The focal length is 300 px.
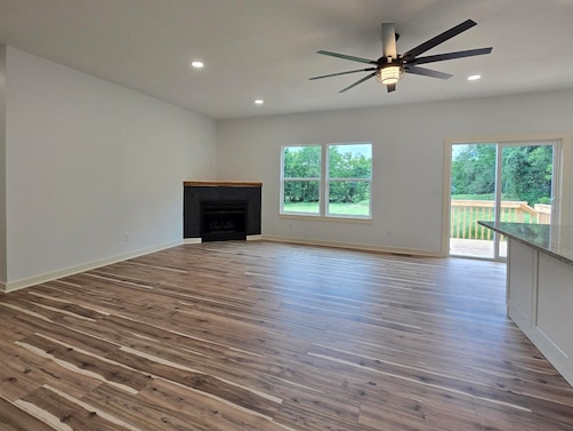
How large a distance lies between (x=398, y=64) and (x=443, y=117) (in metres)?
3.32

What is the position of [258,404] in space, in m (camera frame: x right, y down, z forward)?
(-0.18, 1.06, 1.78)

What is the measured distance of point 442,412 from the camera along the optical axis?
1847mm

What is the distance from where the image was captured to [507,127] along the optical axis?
5258mm

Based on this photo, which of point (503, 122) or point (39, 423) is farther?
point (503, 122)

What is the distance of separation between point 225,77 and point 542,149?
5183 millimetres

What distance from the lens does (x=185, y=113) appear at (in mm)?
5822

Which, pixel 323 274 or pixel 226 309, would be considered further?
pixel 323 274

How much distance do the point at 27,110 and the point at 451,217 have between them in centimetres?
656

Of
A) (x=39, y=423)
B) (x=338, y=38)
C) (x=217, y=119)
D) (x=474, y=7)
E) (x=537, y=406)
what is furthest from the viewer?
(x=217, y=119)

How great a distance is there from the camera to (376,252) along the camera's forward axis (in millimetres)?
5937

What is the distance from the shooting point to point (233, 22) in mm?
2549

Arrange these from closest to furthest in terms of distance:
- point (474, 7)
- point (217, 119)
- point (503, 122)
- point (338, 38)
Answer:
1. point (474, 7)
2. point (338, 38)
3. point (503, 122)
4. point (217, 119)

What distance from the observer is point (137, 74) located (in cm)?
383

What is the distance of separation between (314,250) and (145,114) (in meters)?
3.92

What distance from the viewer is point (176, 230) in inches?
231

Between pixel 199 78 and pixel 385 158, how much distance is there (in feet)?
12.2

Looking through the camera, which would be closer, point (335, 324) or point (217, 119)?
point (335, 324)

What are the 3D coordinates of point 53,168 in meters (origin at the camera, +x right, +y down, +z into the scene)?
(-2.96, -0.60, 3.45)

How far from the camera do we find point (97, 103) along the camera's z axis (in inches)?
155

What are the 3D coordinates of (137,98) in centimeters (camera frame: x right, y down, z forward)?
(-251, -196, 463)

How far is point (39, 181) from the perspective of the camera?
3.31 meters

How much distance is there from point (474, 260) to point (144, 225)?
5665mm
